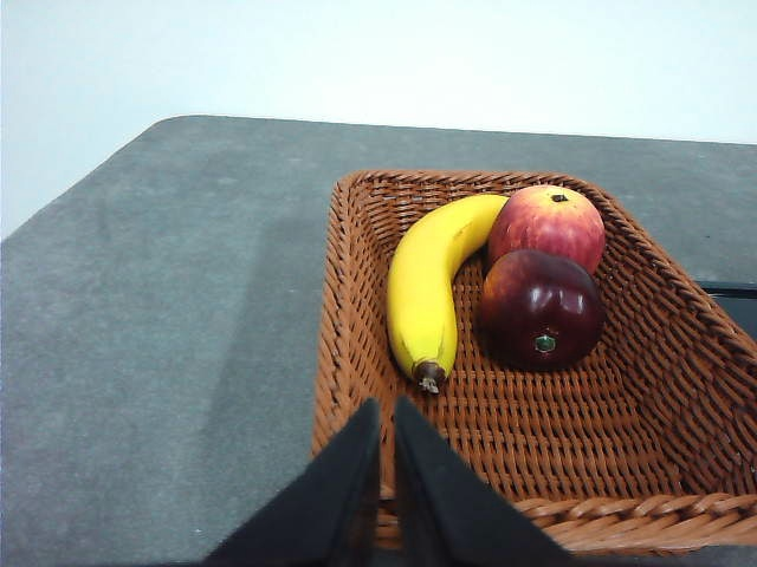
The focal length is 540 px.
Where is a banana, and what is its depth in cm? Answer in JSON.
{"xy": [432, 289], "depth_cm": 29.6}
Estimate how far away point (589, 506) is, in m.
0.179
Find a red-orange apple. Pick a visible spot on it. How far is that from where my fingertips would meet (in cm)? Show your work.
Where the fingertips would meet: pixel (391, 413), depth ≈ 12.3 cm
Red-orange apple: pixel (547, 226), depth ≈ 31.8 cm
Forward = object depth − fingertip depth = 31.8 − 12.3 = 19.5 cm
Right of the fingertips ≈ 9.3 cm
Down from the fingertips ≈ -6.4 cm
Distance = √(forward² + right² + down²) = √(19.5² + 9.3² + (-6.4)²) = 22.5 cm
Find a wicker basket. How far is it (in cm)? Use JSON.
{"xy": [344, 307], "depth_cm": 25.5}
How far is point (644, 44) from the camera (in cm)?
65.6
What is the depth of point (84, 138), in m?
0.700
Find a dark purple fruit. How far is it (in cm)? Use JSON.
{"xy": [541, 310], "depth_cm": 27.2}
